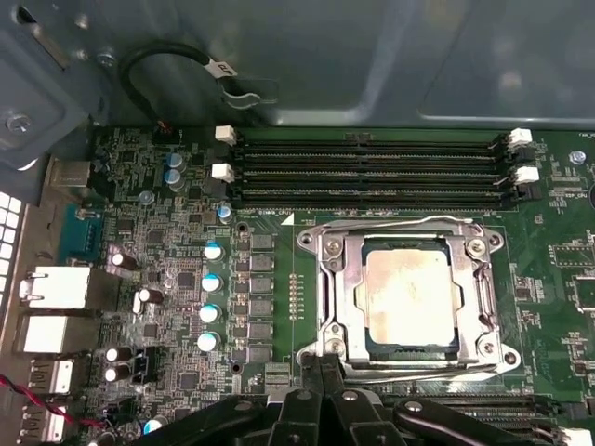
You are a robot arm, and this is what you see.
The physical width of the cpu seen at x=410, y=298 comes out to 4.4 centimetres.
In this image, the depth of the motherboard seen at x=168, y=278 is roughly 17.8 centimetres.
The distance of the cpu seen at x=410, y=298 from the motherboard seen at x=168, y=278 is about 11.4 centimetres.
